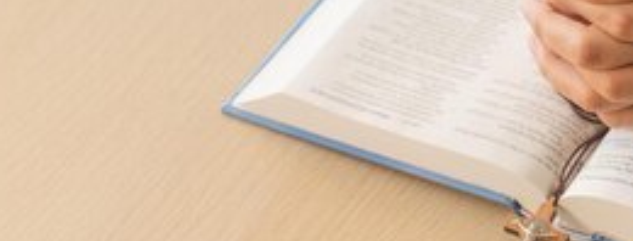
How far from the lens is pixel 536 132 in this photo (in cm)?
109

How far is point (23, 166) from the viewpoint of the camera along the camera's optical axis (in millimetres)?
1147

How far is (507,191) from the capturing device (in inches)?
42.6

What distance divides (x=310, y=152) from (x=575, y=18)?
7.0 inches

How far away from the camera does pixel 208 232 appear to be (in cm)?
110

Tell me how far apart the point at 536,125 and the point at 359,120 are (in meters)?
0.10

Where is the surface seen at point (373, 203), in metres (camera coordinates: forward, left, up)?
(1.11, -0.03, -0.05)

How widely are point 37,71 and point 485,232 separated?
312 millimetres

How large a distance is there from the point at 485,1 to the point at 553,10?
0.31ft

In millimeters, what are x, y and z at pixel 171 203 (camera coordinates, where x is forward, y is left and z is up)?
(1116, 84, -48)

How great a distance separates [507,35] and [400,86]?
80 mm

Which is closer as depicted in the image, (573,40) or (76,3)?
(573,40)

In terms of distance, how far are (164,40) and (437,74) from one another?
0.19 m

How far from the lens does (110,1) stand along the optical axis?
125 centimetres

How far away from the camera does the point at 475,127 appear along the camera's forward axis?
1.09 m

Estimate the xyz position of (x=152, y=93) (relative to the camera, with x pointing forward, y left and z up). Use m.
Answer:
(1.19, 0.10, 0.02)

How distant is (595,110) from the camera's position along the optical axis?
1.08m

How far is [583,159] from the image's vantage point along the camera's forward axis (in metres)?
1.09

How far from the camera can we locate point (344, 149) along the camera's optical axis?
1134 mm
